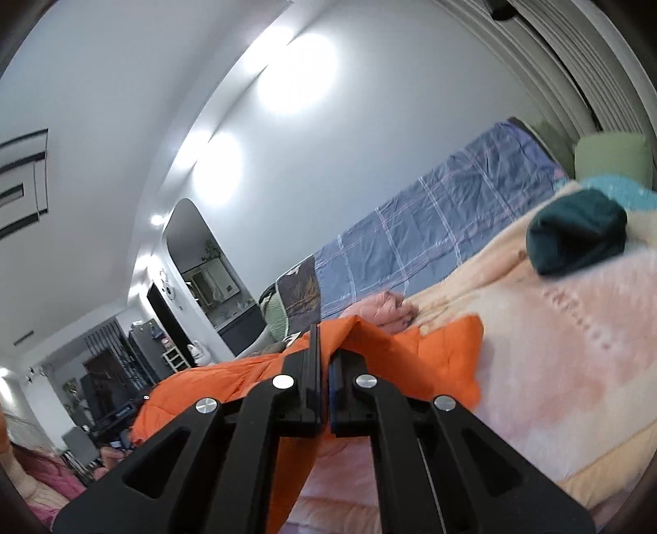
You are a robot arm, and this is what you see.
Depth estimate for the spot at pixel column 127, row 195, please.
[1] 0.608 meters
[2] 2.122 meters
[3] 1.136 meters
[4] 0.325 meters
[2] 2.122 meters
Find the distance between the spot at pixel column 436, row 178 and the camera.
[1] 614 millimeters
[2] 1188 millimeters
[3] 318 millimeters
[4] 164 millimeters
[2] 1188 millimeters
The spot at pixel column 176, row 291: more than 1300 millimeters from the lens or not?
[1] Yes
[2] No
[1] Yes
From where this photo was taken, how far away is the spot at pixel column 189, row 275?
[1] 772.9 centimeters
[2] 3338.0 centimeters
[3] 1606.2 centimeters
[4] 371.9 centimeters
[4] 371.9 centimeters
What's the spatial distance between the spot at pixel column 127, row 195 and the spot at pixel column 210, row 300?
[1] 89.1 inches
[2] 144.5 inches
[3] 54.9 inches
[1] 89.1 inches
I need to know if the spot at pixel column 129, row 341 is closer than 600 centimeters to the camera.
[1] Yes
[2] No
[1] Yes
